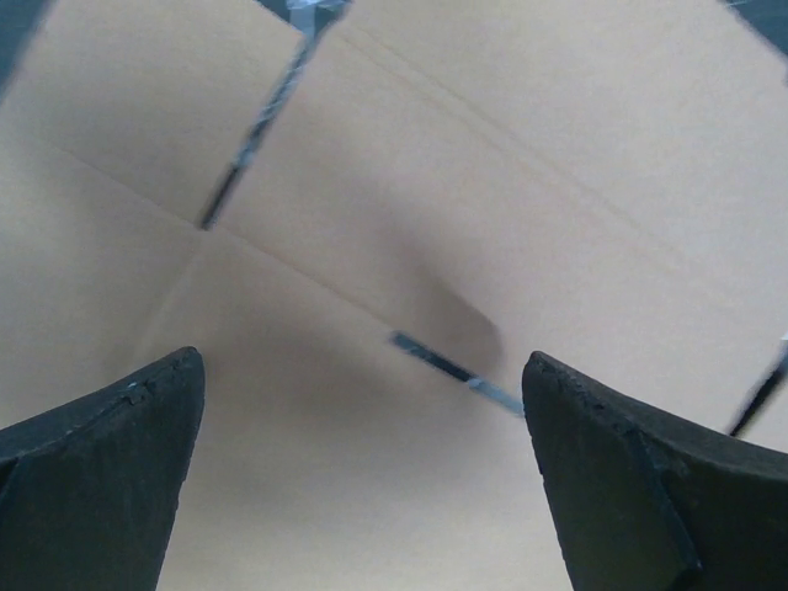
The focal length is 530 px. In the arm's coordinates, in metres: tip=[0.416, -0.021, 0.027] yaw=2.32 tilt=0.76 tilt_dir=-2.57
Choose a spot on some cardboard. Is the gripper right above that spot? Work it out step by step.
Cardboard: at (559, 185)
Where the gripper would land: (357, 356)
Gap right in the picture ~ 0.061 m
Gap up in the picture ~ 0.051 m
Picture right, in the arm's axes = (cos(yaw), sin(yaw)) = (cos(2.32), sin(2.32)) = (-0.681, 0.732)
Picture up, in the arm's axes = (-sin(yaw), cos(yaw)) = (-0.732, -0.681)
Move = gap right * picture right + gap up * picture up = 0.061 * (-0.681, 0.732) + 0.051 * (-0.732, -0.681) = (-0.079, 0.010) m
Goal = tip + move = (0.416, -0.021) + (-0.079, 0.010) = (0.337, -0.011) m
Length of the move = sqrt((-0.079)**2 + 0.010**2) = 0.080 m
Lined up (within 0.02 m)? 0.080 >= 0.02, so no
